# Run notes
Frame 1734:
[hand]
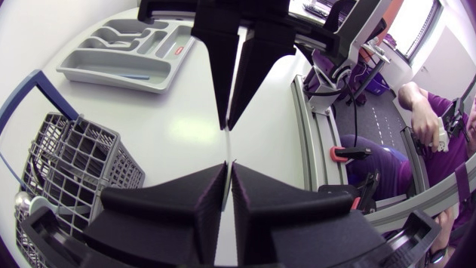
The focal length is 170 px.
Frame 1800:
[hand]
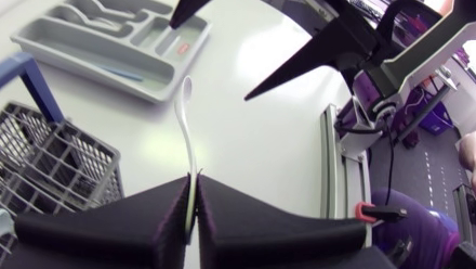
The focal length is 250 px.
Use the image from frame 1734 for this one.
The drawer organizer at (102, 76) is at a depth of 259 millimetres.
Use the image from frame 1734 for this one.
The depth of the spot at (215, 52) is 99 millimetres.
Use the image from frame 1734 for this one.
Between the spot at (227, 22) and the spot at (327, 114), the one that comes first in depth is the spot at (227, 22).
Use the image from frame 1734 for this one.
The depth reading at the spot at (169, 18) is 100 millimetres.
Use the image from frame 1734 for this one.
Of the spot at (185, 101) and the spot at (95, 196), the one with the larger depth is the spot at (185, 101).
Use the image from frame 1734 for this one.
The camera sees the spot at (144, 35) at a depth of 375 millimetres.
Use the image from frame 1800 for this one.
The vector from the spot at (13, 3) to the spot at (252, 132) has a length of 774 millimetres.
